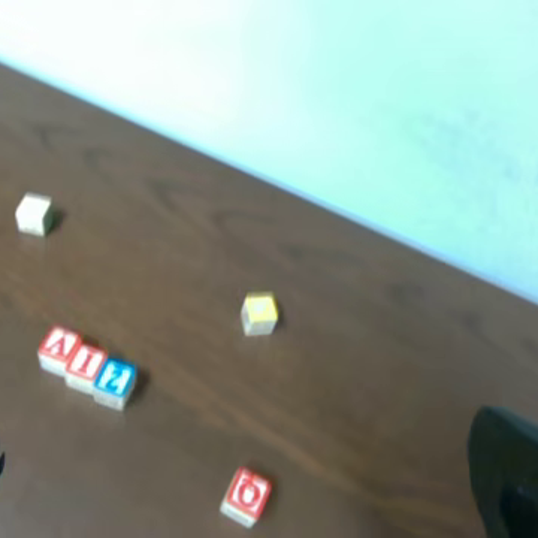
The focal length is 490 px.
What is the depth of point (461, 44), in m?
0.504
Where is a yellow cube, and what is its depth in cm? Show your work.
Position in the image: (257, 314)
Opposite edges: (260, 293), (260, 334)
Span in pixels = 334 - 293 = 41 px
Physical span ≈ 4.3 cm
Depth = focal length × physical span / span in pixels = 490 × 4.3 / 41 = 51.4 cm
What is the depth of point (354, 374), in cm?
51.4
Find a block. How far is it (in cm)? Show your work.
Position in the image: (248, 492)
Opposite edges: (229, 489), (264, 506)
Span in pixels = √((264 - 229)² + (506 - 489)²) = 39 px
Physical span ≈ 3.1 cm
Depth = focal length × physical span / span in pixels = 490 × 3.1 / 39 = 38.9 cm
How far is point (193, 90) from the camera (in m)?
0.685
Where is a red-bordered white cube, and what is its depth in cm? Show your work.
Position in the image: (85, 363)
Opposite edges: (75, 389), (92, 347)
Span in pixels = √((92 - 75)² + (389 - 347)²) = 45 px
Physical span ≈ 4.1 cm
Depth = focal length × physical span / span in pixels = 490 × 4.1 / 45 = 44.6 cm
